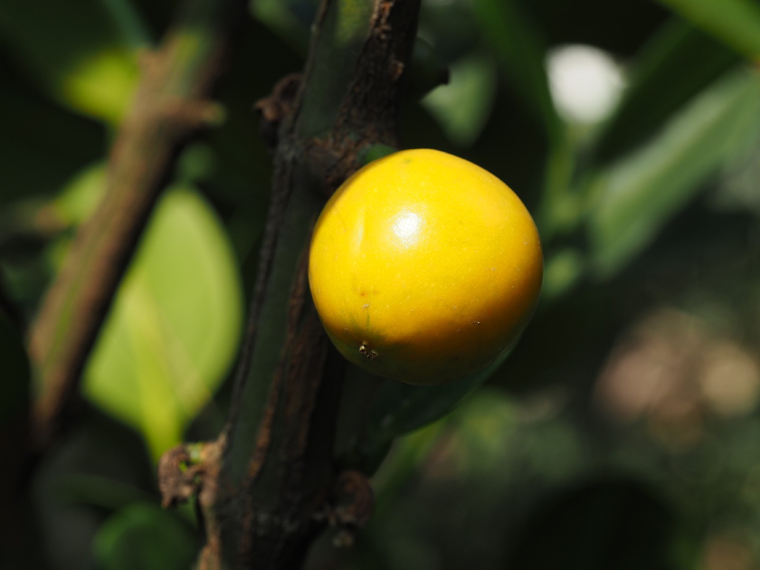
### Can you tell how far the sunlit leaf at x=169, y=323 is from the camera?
Approximately 18.4 cm

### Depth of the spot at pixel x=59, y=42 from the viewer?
Approximately 17.4 cm

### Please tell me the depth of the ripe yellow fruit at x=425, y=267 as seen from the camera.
Approximately 10.8 cm

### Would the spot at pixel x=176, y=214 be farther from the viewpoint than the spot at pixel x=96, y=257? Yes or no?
Yes

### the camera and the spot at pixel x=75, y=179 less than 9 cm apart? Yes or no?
No

